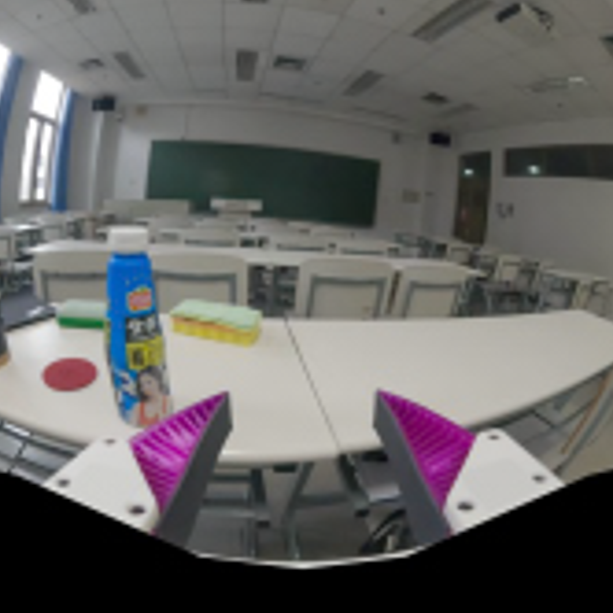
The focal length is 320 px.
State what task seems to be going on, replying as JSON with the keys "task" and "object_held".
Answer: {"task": "possibly approaching the tabletop items to pick up or move one, perhaps the blue bottle", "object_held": null}
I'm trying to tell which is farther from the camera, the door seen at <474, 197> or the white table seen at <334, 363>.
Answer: Seen from the camera, of the door seen at <474, 197> and the white table seen at <334, 363> the further one is the door.
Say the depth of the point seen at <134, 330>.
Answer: The point seen at <134, 330> sits 0.25 m from the camera.
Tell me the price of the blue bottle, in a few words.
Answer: Can't tell from the photo.
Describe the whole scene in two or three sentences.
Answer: A gripper with magenta ridged inner fingers reaches toward a white table in a classroom. A blue bottle with a white cap, two sponge-like blocks and a flat red disc sit on the left part of the table. Behind it are rows of white desks and chairs, with a dark green chalkboard on the far wall.
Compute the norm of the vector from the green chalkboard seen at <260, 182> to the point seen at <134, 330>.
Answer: Straight-line distance, the green chalkboard seen at <260, 182> to the point seen at <134, 330>: 5.80 m.
